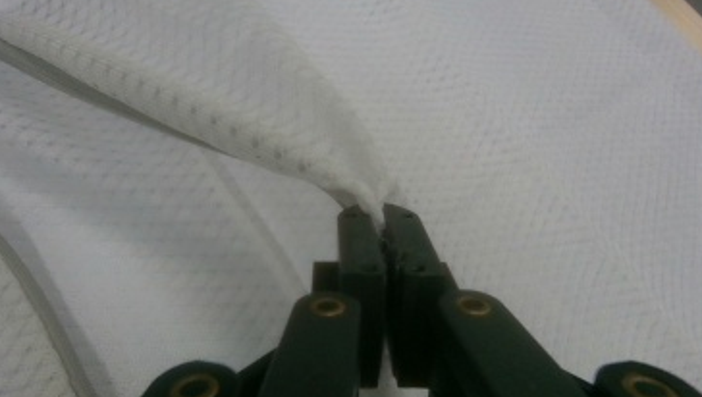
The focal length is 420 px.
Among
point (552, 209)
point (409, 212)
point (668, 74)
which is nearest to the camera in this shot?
point (409, 212)

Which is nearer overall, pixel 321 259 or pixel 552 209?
pixel 321 259

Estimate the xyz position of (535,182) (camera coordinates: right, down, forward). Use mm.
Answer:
(94, -8, 218)

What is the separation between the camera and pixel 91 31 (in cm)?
17.4

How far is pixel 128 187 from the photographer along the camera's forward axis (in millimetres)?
161

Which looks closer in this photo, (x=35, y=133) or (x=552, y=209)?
(x=35, y=133)

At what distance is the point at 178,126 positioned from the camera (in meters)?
0.172

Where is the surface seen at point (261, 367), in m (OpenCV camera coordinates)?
(-0.014, 0.026, 0.064)

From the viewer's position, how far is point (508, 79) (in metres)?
0.242

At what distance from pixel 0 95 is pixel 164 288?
10.3 centimetres

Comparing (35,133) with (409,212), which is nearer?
(409,212)

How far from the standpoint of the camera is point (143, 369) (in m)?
0.139

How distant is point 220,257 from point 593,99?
0.230m

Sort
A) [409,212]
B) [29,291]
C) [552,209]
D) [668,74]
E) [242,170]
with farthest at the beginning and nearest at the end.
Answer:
1. [668,74]
2. [552,209]
3. [242,170]
4. [29,291]
5. [409,212]

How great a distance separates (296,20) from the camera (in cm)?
21.8

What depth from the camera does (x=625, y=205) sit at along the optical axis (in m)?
0.228

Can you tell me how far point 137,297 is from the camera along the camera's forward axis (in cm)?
14.7

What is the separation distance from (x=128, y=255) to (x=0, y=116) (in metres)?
0.075

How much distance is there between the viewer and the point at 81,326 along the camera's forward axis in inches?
5.48

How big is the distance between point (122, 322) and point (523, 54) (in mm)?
249

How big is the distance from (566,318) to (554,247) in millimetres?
34

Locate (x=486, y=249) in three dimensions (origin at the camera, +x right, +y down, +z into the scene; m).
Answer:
(0.063, 0.024, 0.195)

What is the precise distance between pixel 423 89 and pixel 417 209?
69 mm
